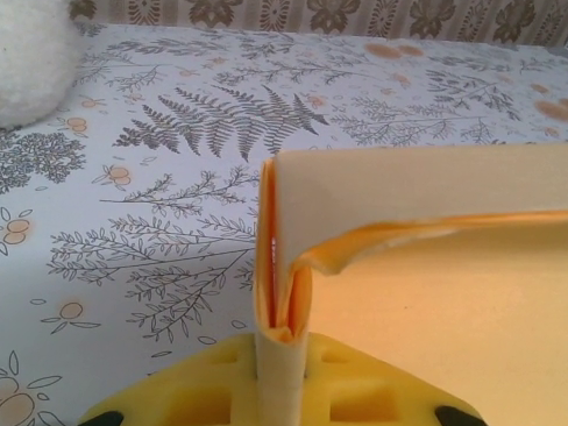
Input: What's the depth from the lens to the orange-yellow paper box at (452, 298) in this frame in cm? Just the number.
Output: 10.6
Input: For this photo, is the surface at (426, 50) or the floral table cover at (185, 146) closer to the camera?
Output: floral table cover at (185, 146)
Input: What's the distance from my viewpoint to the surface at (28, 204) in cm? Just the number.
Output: 22.5
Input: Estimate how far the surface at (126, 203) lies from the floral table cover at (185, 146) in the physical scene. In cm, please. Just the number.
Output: 6.5
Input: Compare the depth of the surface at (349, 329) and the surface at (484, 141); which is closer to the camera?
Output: surface at (349, 329)
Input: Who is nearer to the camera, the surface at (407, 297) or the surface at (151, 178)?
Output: surface at (407, 297)
